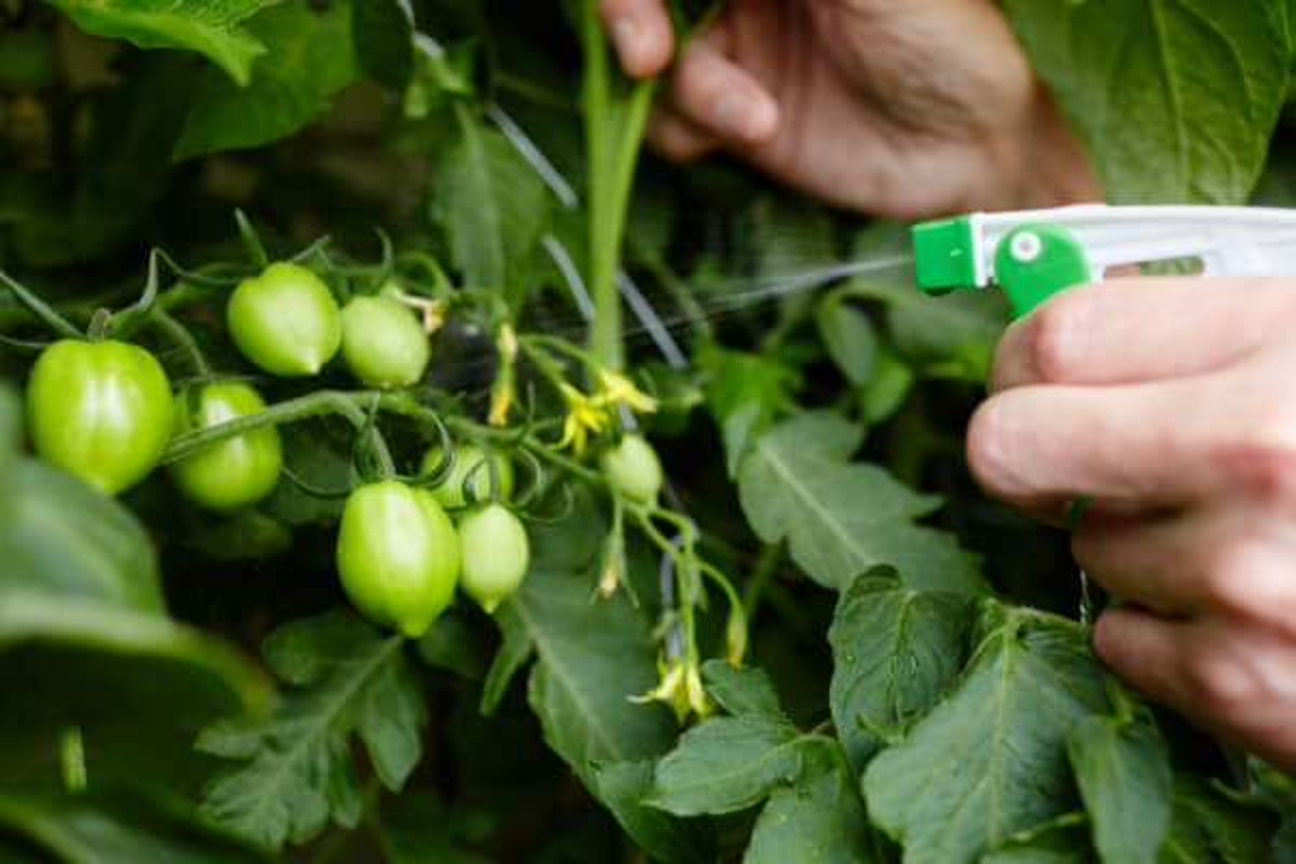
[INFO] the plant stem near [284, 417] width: 0.6 centimetres
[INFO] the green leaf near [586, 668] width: 5.7 centimetres
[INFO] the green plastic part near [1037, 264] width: 2.1 centimetres
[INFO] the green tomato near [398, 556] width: 3.1 centimetres
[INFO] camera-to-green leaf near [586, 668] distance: 47.4 centimetres
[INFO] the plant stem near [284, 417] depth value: 38.6 centimetres
